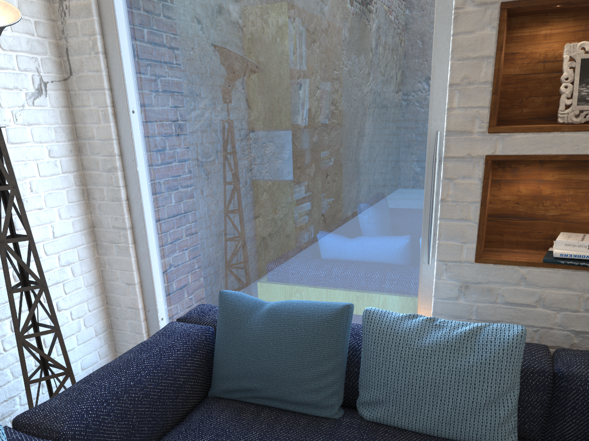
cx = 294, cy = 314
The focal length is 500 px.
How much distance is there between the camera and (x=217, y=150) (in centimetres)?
234

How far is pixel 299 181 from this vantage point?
2.24 metres

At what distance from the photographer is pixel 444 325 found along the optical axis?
1616 millimetres

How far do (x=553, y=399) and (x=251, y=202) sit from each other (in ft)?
4.97

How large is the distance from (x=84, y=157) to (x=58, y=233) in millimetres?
409

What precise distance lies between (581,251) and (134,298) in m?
2.12

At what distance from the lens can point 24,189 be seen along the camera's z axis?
2278 mm

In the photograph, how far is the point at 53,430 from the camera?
1.36m

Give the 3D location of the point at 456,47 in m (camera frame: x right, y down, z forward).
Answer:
(0.52, -0.85, 1.60)

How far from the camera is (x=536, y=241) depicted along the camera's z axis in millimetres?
1861

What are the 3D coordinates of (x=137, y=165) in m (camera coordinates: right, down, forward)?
(-0.78, -0.73, 2.48)

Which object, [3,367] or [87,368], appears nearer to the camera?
[3,367]

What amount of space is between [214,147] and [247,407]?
49.2 inches

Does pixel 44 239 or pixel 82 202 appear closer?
pixel 44 239

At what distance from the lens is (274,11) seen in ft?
6.66

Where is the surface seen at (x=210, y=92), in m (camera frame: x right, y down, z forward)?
(-0.38, -1.00, 2.26)

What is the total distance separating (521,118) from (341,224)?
2.66 ft

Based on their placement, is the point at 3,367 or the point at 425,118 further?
the point at 3,367

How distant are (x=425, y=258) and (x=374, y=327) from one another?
0.58m

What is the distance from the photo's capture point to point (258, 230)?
7.90 ft

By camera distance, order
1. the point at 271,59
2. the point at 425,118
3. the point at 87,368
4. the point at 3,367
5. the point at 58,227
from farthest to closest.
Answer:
the point at 87,368 → the point at 58,227 → the point at 3,367 → the point at 271,59 → the point at 425,118

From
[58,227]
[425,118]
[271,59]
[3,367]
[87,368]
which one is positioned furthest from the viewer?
[87,368]

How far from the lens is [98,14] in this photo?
7.41 ft
